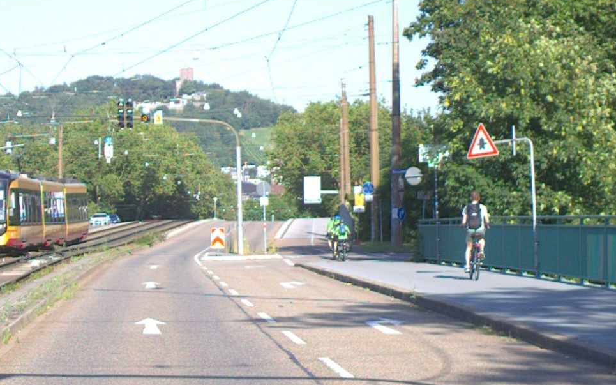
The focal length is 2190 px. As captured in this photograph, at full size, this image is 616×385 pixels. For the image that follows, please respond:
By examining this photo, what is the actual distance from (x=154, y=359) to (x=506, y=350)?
15.5 feet

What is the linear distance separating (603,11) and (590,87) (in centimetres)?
782

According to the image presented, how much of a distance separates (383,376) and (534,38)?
39.6m

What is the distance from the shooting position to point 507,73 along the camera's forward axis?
6162 cm

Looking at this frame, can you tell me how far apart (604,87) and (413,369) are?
3787 cm

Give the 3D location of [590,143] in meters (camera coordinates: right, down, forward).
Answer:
(7.55, -1.30, 59.04)

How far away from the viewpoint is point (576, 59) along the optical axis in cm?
6062

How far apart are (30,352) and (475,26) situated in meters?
45.0

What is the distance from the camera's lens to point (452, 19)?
69.8 metres

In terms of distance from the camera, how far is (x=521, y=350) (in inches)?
1057

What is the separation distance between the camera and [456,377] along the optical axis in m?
22.0

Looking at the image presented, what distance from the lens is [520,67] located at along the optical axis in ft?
197

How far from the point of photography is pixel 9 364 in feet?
75.8

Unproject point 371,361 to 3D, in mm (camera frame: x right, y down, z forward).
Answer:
(700, 1863, 24270)

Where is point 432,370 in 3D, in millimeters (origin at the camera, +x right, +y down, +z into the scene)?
(1296, 1844, 22888)

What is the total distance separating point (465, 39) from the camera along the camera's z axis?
68.8 meters

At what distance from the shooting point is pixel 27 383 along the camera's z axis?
66.4 ft
